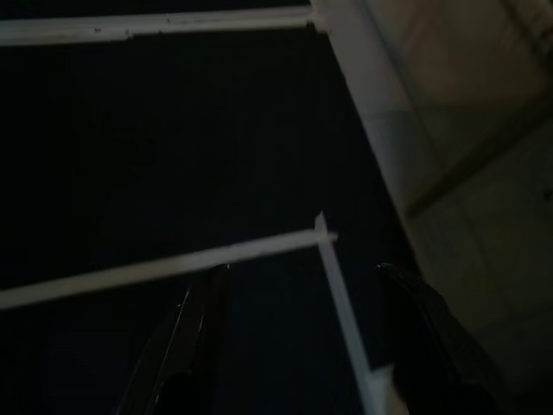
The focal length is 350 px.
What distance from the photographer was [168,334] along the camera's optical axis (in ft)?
0.24

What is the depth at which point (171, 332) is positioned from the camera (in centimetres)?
7.4

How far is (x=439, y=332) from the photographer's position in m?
0.07

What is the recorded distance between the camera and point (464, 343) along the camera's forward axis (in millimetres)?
72

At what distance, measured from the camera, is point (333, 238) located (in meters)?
0.67

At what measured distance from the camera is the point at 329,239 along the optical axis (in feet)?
2.17

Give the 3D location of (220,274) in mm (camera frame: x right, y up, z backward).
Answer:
(-15, -20, -97)

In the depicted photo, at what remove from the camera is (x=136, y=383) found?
64 mm

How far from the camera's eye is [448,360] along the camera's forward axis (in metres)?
0.07

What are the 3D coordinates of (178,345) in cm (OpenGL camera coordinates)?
(-2.0, -2.9, -7.1)

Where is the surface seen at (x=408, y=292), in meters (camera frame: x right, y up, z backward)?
(0.032, -0.022, -0.085)

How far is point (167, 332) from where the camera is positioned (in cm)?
7.4
